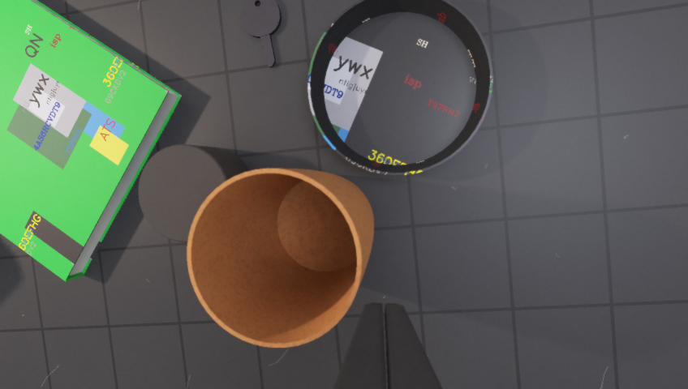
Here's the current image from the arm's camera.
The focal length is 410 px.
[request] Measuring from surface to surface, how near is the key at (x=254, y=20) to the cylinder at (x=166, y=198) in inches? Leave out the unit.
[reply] 2.4
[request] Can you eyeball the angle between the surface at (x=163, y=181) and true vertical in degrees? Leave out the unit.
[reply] 90
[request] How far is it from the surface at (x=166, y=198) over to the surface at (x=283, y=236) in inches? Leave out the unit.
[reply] 2.9
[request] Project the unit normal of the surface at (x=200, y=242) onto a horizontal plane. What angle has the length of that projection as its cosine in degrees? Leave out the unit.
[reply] 0
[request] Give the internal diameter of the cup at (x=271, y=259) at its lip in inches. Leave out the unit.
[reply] 2.7
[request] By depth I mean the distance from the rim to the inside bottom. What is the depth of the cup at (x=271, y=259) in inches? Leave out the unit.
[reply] 4.0
